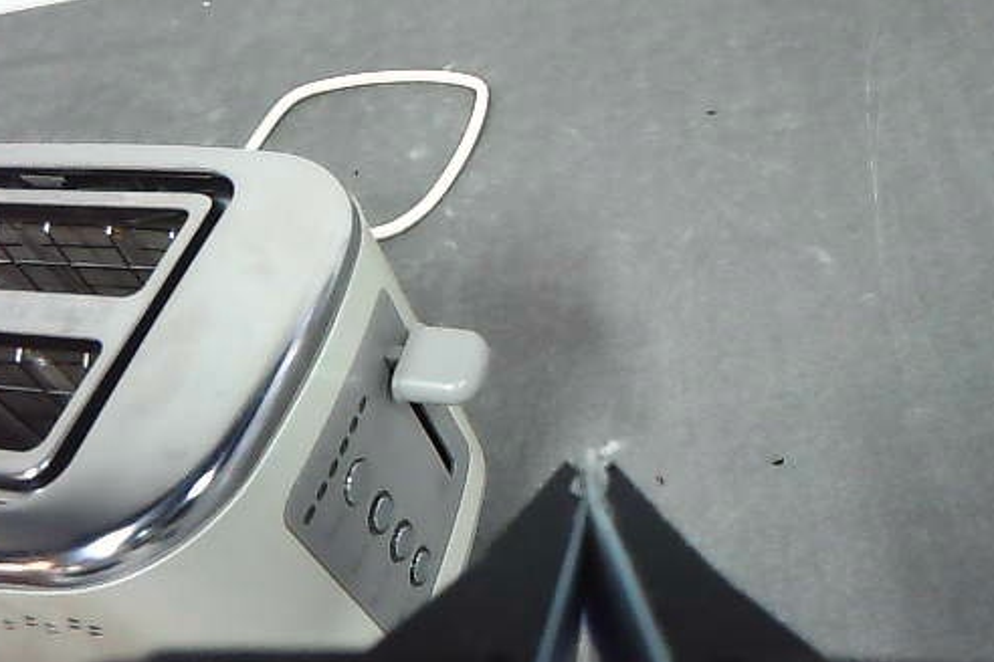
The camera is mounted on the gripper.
To get the grey button near (x=423, y=554) straight ahead of the gripper, up or down in its camera view?
a. down
b. up
a.

Is the grey button near (x=423, y=554) left or right of the gripper, and by how much?
a. left: 6.4 cm
b. right: 6.4 cm
a.

Suppose you drive the end effector forward by 23 cm. Would you still come up short of the grey button near (x=423, y=554)?
a. No
b. Yes
a.

